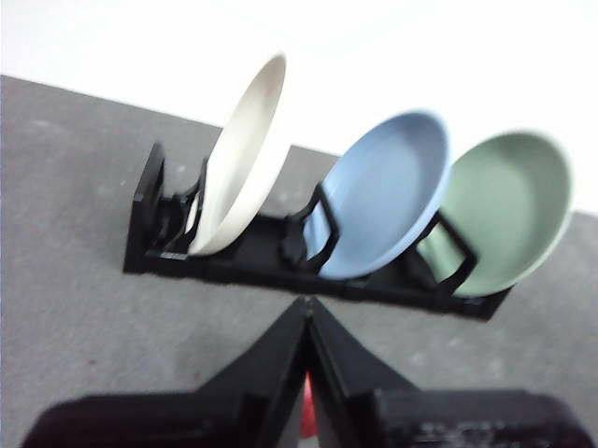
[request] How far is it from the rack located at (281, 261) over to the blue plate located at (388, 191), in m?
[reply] about 0.136 m
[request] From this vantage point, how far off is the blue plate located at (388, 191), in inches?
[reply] about 17.8 in
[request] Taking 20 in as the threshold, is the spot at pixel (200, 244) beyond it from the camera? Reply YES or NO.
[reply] NO
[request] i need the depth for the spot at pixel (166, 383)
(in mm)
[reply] about 299 mm
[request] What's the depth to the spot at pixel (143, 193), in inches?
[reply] about 13.5 in
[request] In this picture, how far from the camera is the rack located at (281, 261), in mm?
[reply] about 454 mm
